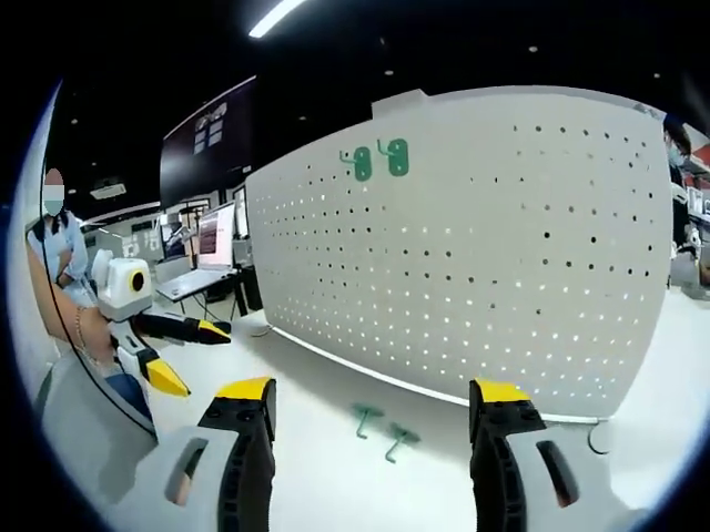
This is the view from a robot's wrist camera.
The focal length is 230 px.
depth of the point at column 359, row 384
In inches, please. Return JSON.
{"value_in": 13.3}
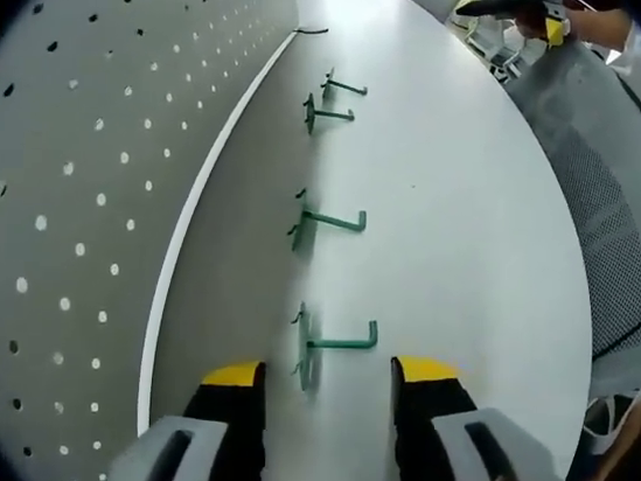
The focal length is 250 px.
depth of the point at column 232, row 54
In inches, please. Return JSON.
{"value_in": 6.7}
